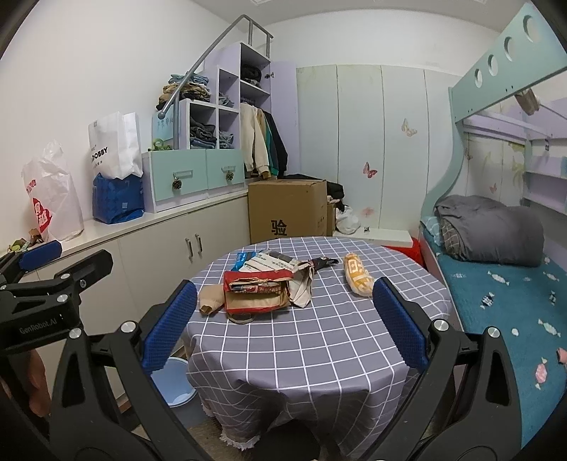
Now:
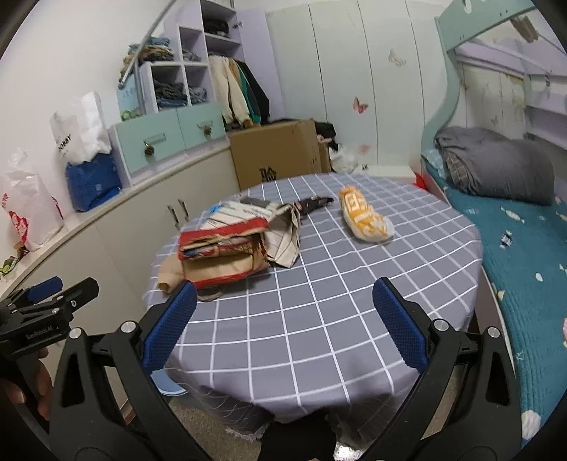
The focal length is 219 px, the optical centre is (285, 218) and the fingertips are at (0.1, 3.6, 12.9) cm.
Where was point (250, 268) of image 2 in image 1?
[277, 305]
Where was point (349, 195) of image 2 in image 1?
[351, 260]
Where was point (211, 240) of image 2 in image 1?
[252, 281]
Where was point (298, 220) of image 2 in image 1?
[313, 275]
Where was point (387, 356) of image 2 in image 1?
[368, 368]
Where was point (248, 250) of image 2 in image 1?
[278, 291]
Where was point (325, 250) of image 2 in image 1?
[329, 298]
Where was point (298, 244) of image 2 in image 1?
[311, 292]
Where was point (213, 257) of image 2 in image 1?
[252, 293]
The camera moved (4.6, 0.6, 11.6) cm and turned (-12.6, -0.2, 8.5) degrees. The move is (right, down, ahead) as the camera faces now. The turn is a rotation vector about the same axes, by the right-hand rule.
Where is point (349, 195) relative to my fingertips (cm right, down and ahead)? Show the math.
Same point in image 1: (351, 260)
Lens distortion: small
Corrected for the turn = (351, 260) rotated by (12.6, 0.2, -8.5) degrees = (353, 201)
Disparity in y = 201 - 195 = 6 px, too small to triangulate
Estimated depth ≈ 34.7 cm
Right of the camera ≈ 10.5 cm
Down from the camera ≈ -3.8 cm
Offset = (right, down, depth) - fingertips = (10.5, -3.8, 34.7) - (0.1, 3.6, 12.9) = (10.4, -7.4, 21.8) cm
Would closing now pinch that exact spot? no
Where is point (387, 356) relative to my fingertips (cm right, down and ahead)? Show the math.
Same point in image 1: (368, 368)
Lens distortion: too large to triangulate
Estimated depth ≈ 14.9 cm
Right of the camera ≈ 9.0 cm
Down from the camera ≈ 12.2 cm
Offset = (right, down, depth) - fingertips = (9.0, 12.2, 14.9) - (0.1, 3.6, 12.9) = (8.9, 8.6, 2.0) cm
Would closing now pinch that exact spot? no
